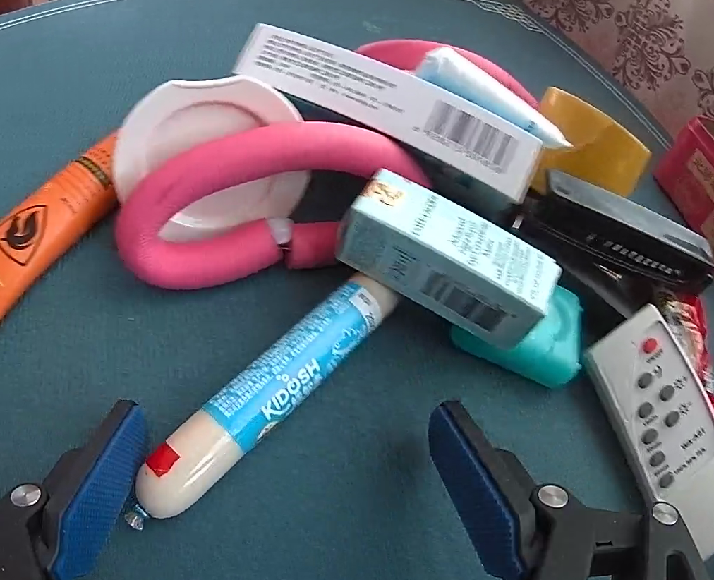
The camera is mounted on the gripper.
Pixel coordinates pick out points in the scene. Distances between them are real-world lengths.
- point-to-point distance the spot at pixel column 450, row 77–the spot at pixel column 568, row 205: 2.4 inches
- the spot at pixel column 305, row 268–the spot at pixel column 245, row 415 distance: 2.5 inches
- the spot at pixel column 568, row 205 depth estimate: 5.7 inches
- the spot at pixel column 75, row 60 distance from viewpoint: 8.2 inches
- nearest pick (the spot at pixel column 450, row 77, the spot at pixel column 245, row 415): the spot at pixel column 245, row 415
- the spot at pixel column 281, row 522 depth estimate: 4.1 inches
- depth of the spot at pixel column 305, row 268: 6.0 inches
